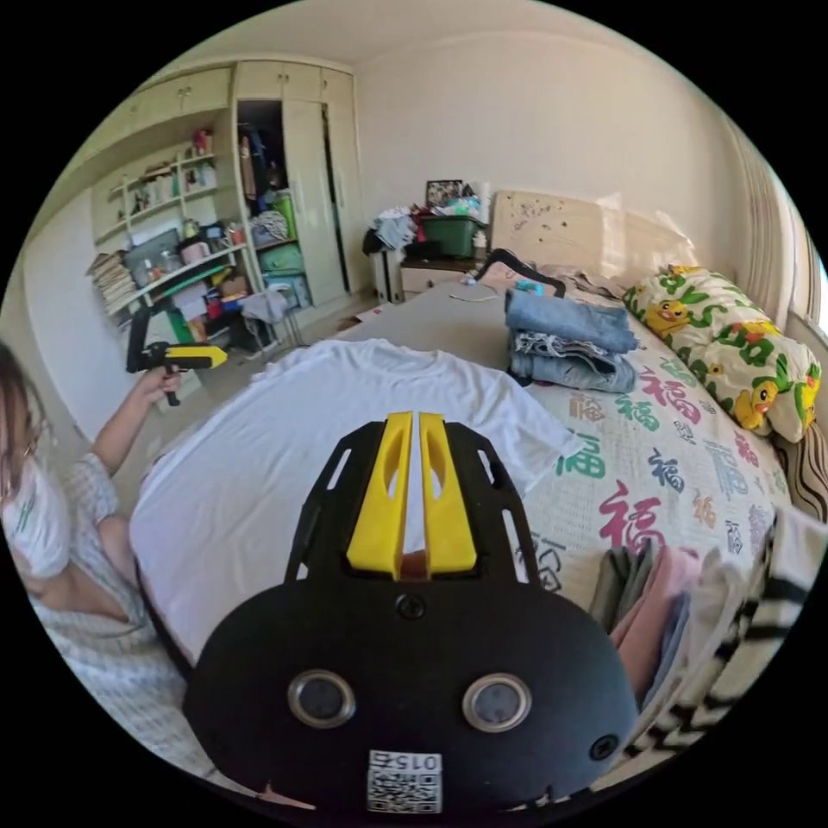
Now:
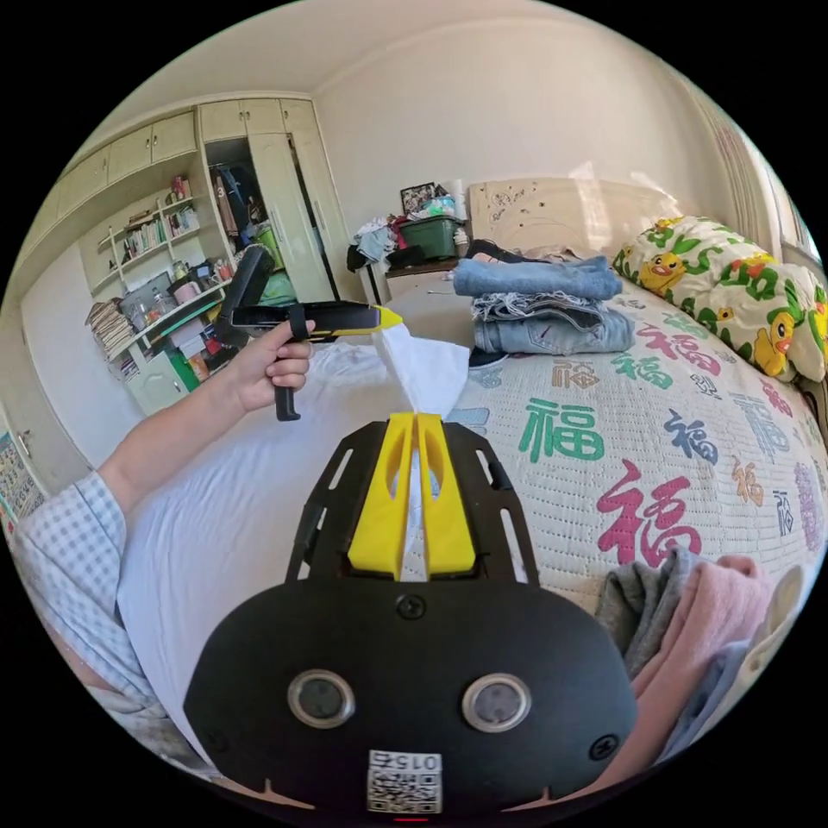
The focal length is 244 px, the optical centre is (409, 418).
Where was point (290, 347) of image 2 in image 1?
moved
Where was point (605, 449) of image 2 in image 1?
[605, 471]
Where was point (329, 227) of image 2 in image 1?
[348, 206]
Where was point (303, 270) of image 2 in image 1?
[315, 244]
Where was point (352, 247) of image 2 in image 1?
[371, 231]
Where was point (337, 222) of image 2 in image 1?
[357, 202]
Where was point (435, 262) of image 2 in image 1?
[451, 260]
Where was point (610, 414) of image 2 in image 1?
[610, 445]
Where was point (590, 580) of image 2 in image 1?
[594, 557]
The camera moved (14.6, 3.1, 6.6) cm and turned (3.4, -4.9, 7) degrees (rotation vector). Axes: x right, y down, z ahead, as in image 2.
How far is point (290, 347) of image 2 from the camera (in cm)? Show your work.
In image 1: it moved, so can't triangulate
Depth ≈ 23.9 cm
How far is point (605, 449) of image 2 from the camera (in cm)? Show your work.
In image 1: (605, 471)
Lens distortion: too large to triangulate
Depth ≈ 25.9 cm
